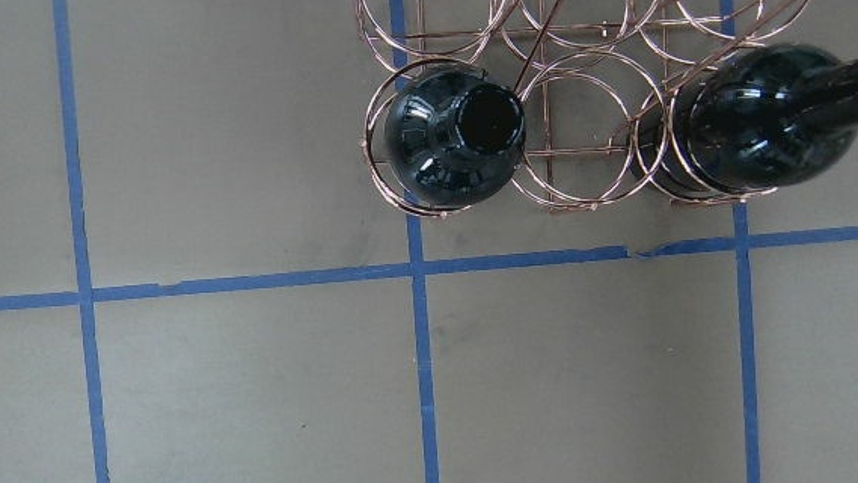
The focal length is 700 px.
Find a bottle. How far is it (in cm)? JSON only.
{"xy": [456, 123], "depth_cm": 25.8}
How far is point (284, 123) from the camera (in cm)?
51.0
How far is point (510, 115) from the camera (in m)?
0.26
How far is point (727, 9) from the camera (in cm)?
50.5
